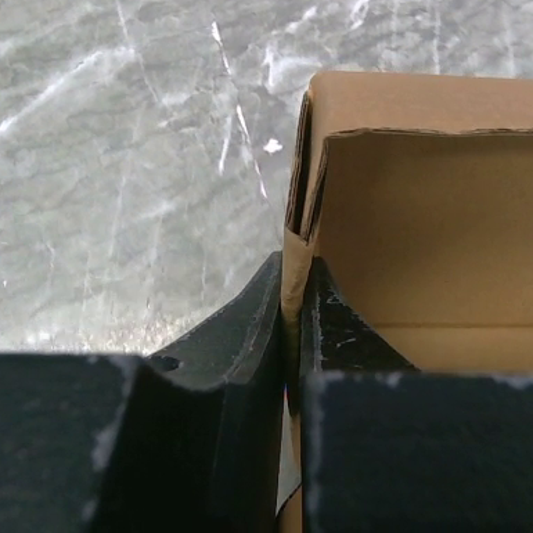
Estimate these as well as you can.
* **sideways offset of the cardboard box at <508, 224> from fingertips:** right by 6 centimeters
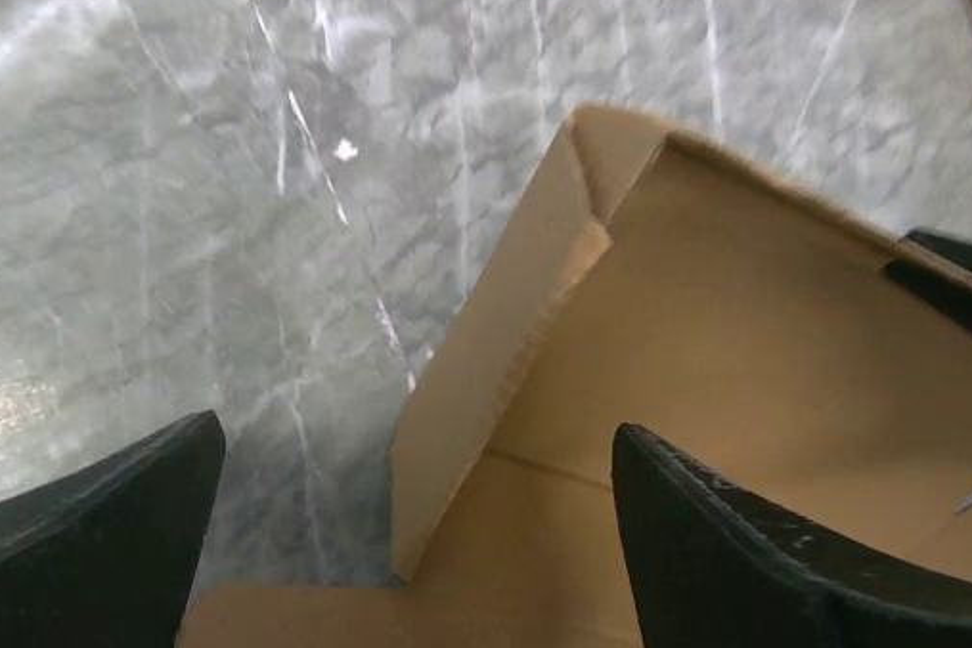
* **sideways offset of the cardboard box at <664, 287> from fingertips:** right by 6 centimeters
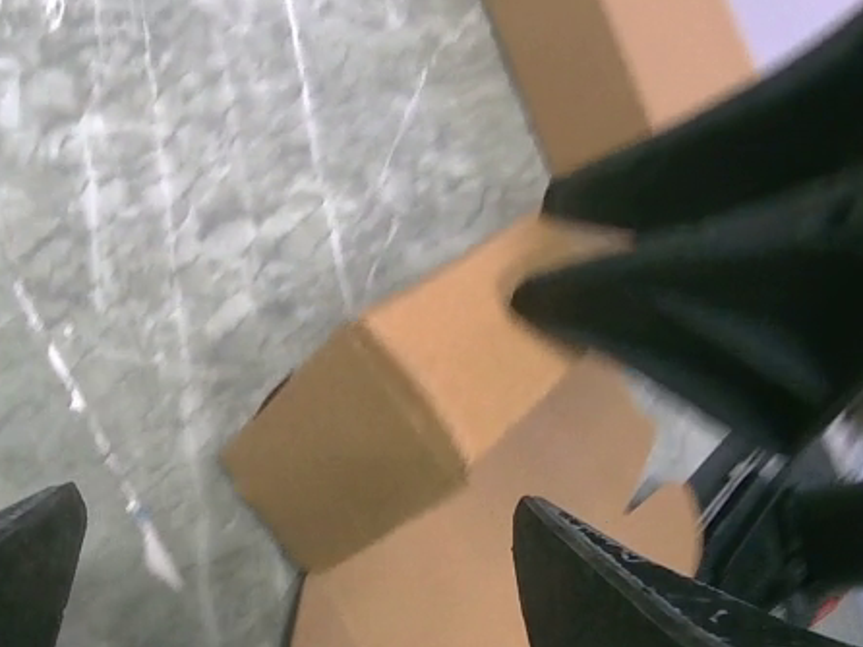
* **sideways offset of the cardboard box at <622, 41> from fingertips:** right by 16 centimeters
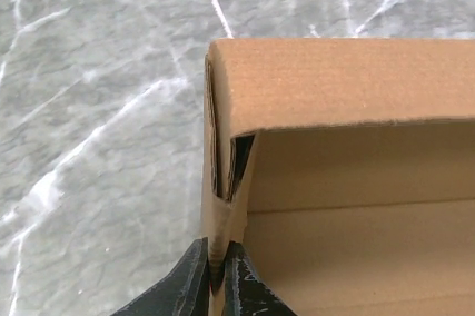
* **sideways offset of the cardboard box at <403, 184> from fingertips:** right by 8 centimeters
